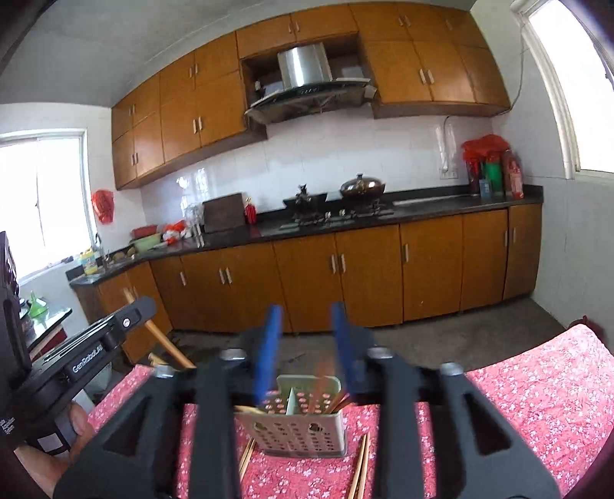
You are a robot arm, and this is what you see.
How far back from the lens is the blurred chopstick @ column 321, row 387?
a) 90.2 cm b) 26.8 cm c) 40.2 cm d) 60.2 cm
b
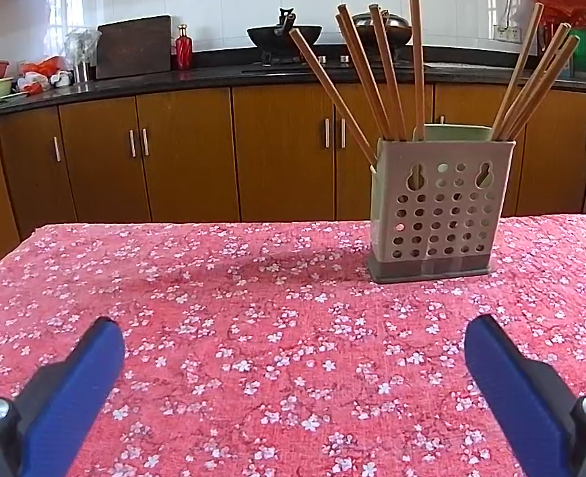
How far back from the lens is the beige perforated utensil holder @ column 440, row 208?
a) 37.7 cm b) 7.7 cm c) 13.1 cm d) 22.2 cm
a
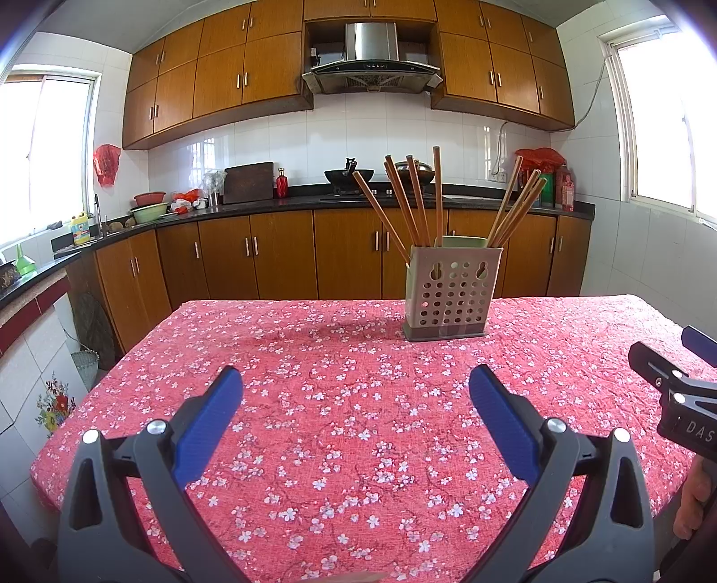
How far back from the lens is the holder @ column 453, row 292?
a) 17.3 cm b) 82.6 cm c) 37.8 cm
c
